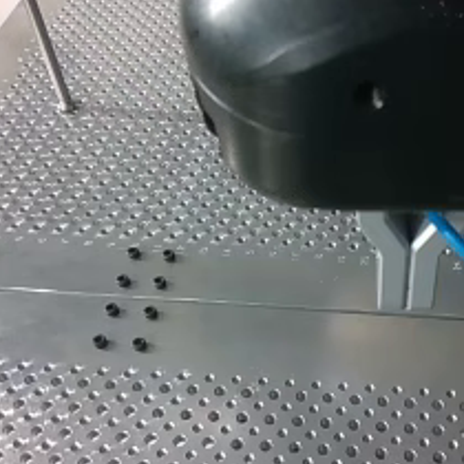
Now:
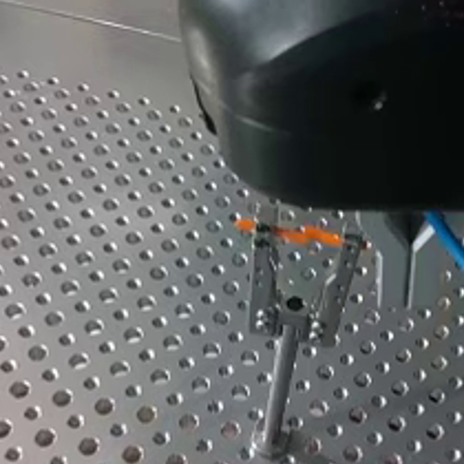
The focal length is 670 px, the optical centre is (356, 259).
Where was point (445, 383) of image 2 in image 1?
out of view
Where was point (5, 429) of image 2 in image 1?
out of view
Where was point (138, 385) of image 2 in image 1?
out of view
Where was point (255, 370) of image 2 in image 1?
out of view
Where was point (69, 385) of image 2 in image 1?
out of view
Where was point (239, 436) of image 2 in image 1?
out of view
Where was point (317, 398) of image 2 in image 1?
out of view
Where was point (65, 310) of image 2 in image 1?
out of view
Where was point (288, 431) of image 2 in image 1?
out of view
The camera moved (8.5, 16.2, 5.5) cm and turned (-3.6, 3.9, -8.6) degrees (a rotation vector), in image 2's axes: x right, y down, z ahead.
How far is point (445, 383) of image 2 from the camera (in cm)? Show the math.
Same point in image 1: out of view, so can't triangulate
Depth by eye ≈ 35.8 cm
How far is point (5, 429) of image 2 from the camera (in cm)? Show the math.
Same point in image 1: out of view, so can't triangulate
Depth by eye ≈ 31.2 cm
